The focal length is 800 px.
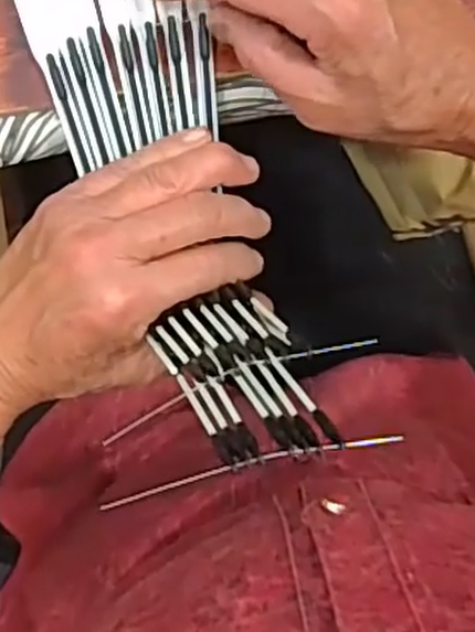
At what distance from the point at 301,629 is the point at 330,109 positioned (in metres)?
0.18

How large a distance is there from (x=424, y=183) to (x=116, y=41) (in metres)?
0.33

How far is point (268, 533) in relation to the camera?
31.8cm

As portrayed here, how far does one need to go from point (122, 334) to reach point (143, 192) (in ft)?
0.19

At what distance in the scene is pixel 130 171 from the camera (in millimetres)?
339

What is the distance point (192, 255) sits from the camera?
0.33 metres

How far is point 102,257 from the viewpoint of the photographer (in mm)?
314

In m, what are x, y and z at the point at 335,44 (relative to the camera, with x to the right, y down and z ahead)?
(0.037, -0.102, 0.291)

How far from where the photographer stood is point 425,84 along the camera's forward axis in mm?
306

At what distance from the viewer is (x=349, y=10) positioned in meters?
0.28

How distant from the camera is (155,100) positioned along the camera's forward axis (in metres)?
0.35

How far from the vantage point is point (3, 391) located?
1.133 feet

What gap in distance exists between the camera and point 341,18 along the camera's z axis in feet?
0.93

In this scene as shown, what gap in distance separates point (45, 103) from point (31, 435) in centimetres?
28.9

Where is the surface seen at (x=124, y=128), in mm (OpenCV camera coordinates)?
(-51, -85, 348)

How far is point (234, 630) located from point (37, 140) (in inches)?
8.59

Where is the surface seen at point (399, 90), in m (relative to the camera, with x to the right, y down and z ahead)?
(0.062, -0.087, 0.303)
